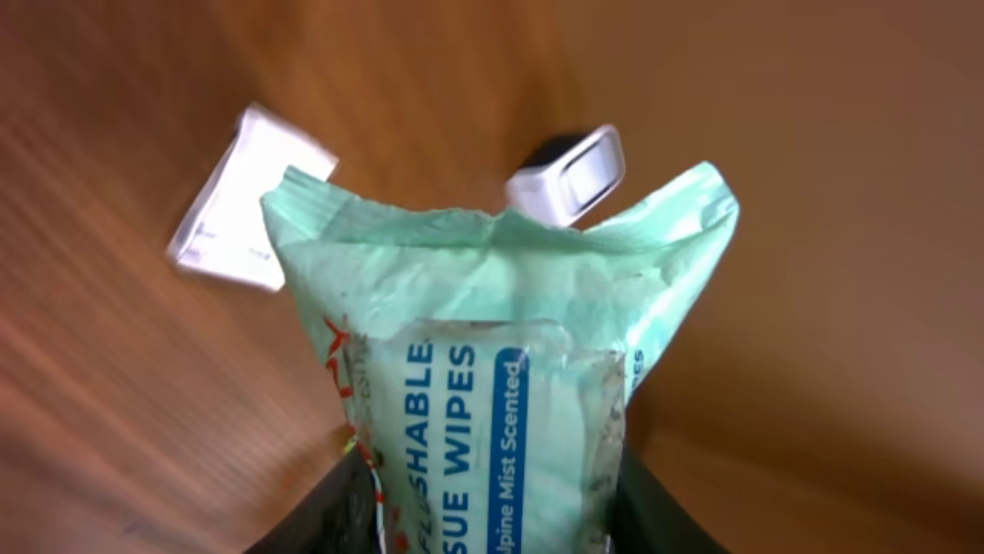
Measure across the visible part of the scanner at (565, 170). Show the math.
Actual span: about 9.8 cm
Endpoints: (542, 143), (594, 204)
Span in pixels = sqrt((594 - 542)^2 + (204 - 143)^2) = 80 px
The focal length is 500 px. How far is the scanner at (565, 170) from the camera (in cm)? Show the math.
Distance = focal length * actual span / span in pixels = 500 * 9.8 / 80 = 61.2 cm
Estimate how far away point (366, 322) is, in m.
0.074
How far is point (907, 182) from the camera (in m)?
0.514
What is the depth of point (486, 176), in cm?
57.0
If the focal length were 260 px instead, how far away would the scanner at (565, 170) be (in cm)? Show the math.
Distance = focal length * actual span / span in pixels = 260 * 9.8 / 80 = 31.9 cm
